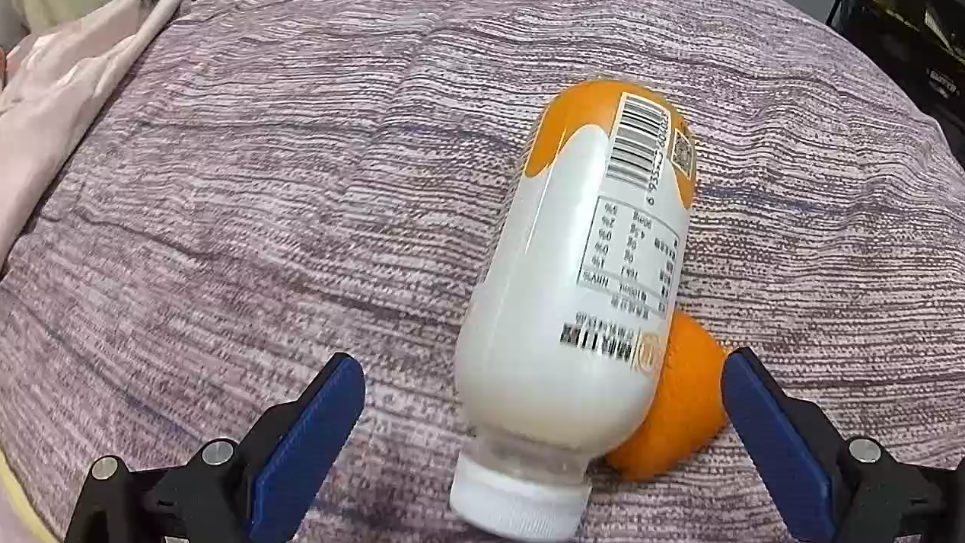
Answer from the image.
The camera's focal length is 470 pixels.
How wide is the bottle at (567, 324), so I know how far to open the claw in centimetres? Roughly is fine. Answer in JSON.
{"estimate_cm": 5}

